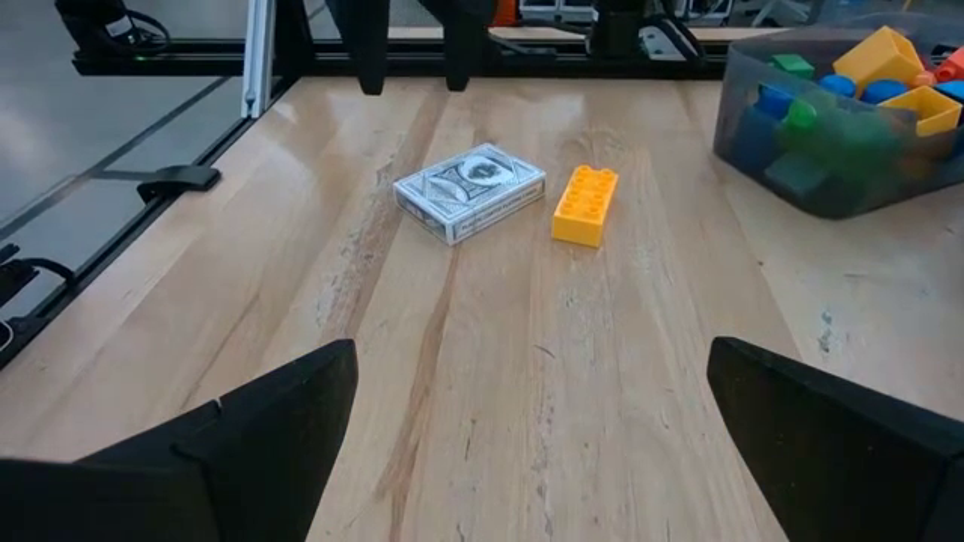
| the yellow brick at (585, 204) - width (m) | 0.031 |
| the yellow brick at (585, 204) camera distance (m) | 0.322 |
